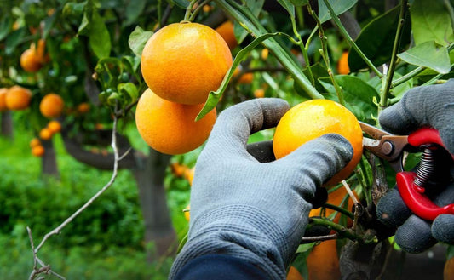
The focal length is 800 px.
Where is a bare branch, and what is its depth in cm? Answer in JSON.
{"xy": [75, 214], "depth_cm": 82.4}
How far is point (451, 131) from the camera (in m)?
0.617
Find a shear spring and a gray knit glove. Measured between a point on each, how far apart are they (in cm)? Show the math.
Shear spring: pixel (425, 168), depth ≈ 67.2 cm
Gray knit glove: pixel (255, 191), depth ≈ 65.3 cm
Difference in the image plane ≈ 14.5 cm
Depth difference = 67.2 - 65.3 = 1.9 cm
Distance = √(difference in the image plane² + depth difference²) = √(14.5² + 1.9²) = 14.6 cm
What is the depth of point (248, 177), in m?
0.663
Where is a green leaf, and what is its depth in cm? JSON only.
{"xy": [230, 73], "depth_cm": 70.3}
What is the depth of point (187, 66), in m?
0.732
